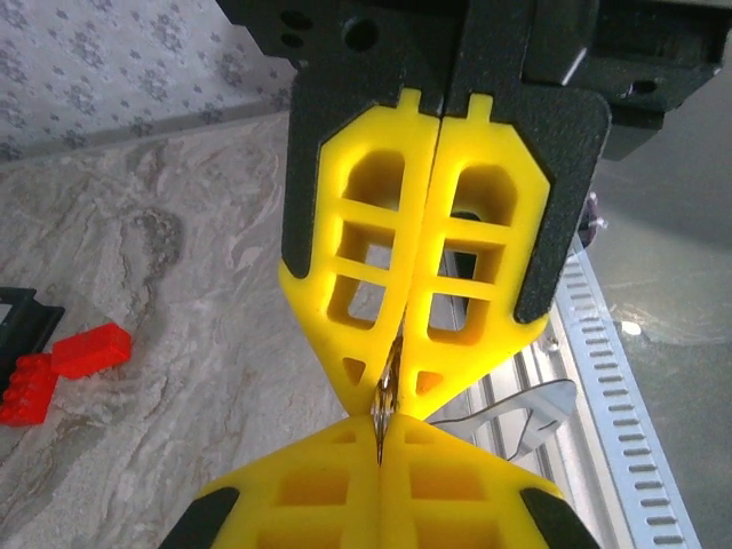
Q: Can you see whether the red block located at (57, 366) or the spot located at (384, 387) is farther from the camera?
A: the red block
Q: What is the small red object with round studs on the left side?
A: A toy building brick
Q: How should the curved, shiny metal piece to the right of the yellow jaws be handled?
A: Grip it gently by its flat faces and keep clear of its edges in case they are sharp.
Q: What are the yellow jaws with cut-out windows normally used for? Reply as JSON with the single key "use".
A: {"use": "gripping and holding objects"}
